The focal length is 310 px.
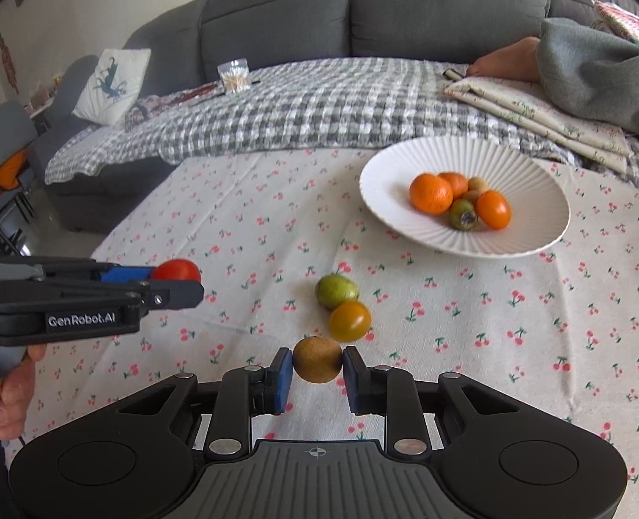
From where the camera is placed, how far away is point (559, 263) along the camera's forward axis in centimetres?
23.6

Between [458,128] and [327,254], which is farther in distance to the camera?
[458,128]

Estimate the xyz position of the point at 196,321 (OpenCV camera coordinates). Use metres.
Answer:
(-0.116, 0.057, 0.276)

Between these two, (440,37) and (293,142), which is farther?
(440,37)

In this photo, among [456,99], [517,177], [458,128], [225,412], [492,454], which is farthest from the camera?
[456,99]

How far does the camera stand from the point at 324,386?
0.207 metres

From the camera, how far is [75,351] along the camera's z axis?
0.901 feet

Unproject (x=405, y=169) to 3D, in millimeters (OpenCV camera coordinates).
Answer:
(98, -104, 342)

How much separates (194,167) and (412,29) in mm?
690

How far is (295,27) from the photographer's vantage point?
81.6 centimetres

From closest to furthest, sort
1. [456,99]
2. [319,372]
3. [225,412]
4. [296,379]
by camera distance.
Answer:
[225,412], [319,372], [296,379], [456,99]

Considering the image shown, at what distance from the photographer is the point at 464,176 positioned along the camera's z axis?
11.94 inches

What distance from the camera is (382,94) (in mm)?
468

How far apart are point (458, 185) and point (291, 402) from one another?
0.257 m

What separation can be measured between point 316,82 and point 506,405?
0.637 meters

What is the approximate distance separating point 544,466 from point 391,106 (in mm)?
489

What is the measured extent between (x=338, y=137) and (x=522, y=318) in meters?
0.356

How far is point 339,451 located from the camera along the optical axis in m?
0.054

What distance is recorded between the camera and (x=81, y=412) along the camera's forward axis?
8.48 inches

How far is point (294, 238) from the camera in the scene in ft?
1.078

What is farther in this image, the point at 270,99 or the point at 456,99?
the point at 270,99

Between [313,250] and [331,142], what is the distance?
224mm

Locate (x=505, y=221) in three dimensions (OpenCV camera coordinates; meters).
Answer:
(0.174, -0.038, 0.258)
